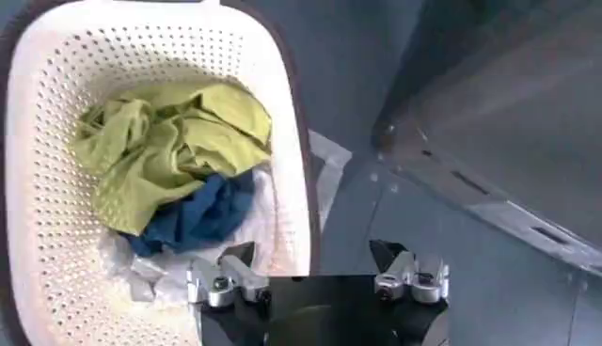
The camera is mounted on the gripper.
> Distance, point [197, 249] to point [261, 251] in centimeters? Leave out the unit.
7.3
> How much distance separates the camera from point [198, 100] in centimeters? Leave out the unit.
34.2
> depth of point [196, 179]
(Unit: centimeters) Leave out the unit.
34.0
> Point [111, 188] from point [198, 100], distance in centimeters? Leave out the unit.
12.9
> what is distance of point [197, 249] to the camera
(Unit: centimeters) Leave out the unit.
35.0
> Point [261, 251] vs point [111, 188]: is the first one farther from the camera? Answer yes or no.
yes
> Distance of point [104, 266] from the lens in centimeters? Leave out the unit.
33.3
